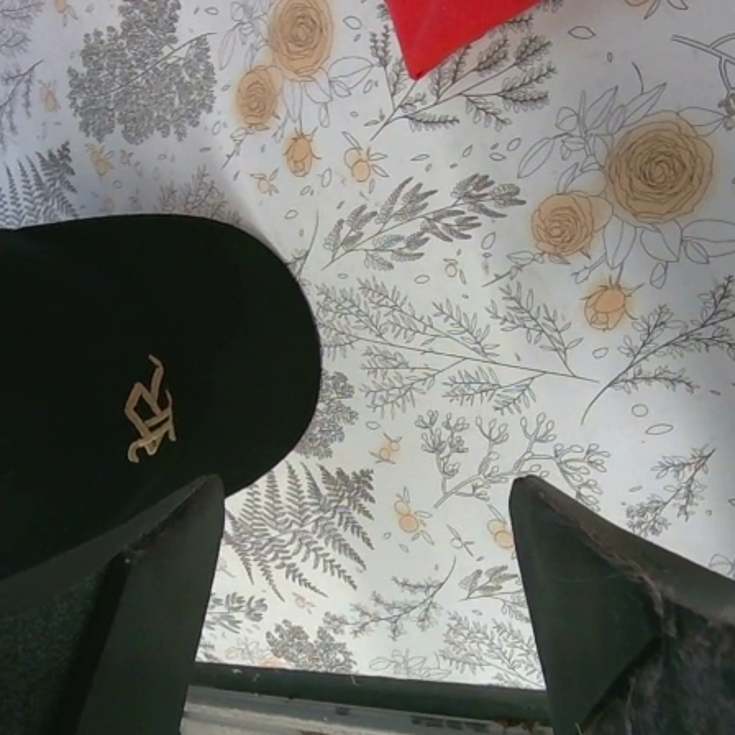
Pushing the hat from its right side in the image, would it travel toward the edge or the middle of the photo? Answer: The edge
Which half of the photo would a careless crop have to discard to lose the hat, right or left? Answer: Left
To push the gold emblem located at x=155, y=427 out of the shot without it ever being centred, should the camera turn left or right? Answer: Right
